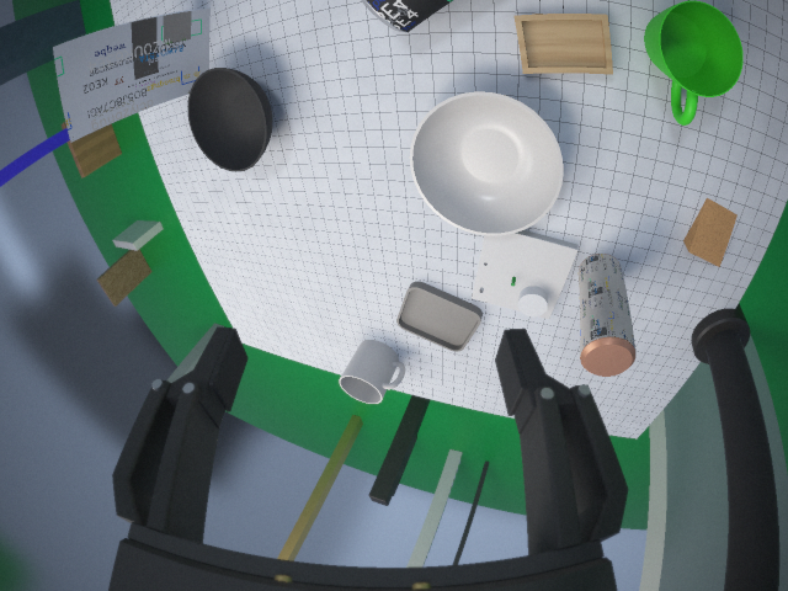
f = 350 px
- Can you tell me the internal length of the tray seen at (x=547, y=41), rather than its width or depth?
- 6.9cm
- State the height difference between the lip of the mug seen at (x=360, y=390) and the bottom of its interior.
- 7.8cm
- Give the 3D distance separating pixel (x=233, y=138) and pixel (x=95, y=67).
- 21.5cm
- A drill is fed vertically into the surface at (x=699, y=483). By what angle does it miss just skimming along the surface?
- 0°
